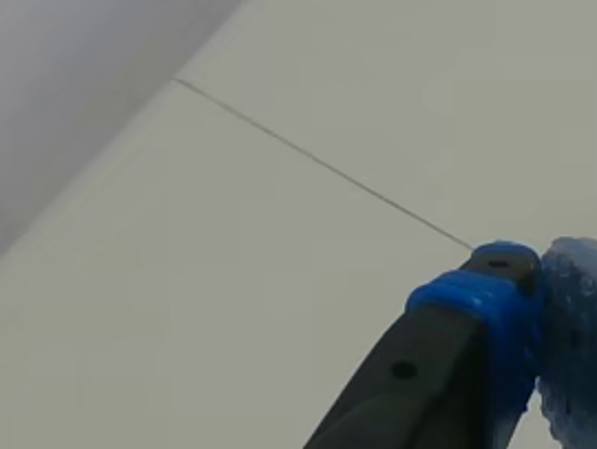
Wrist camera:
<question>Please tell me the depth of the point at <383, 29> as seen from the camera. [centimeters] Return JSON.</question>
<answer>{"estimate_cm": 46.8}</answer>
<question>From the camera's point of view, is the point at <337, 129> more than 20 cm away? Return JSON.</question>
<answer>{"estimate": true}</answer>
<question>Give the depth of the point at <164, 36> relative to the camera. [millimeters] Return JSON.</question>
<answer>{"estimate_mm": 677}</answer>
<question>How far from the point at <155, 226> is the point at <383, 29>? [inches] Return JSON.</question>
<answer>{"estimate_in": 6.2}</answer>
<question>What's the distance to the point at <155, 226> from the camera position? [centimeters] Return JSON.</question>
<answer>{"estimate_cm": 46.8}</answer>
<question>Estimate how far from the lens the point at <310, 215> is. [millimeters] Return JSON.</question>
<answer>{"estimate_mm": 419}</answer>
